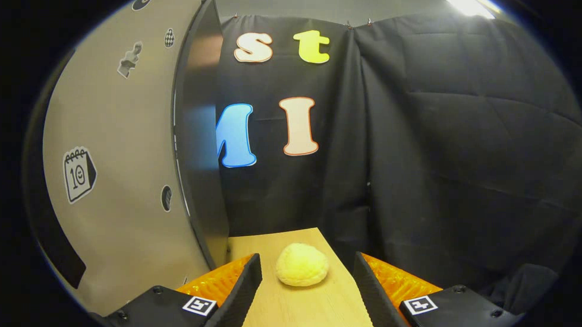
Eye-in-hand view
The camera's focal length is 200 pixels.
camera distance difference the spot at (429, 102) vs the spot at (315, 273): 15.7 centimeters
foreground pick, the spot at (385, 289) vs the spot at (360, 167): the spot at (385, 289)
larger camera distance the spot at (418, 135) or the spot at (205, 197): the spot at (418, 135)
camera-to-spot at (388, 45) distance: 67.5 centimeters
line length the spot at (429, 102) to the spot at (388, 45): 41.5 centimeters
direct distance the spot at (360, 167)–the spot at (315, 273): 58.0 centimeters
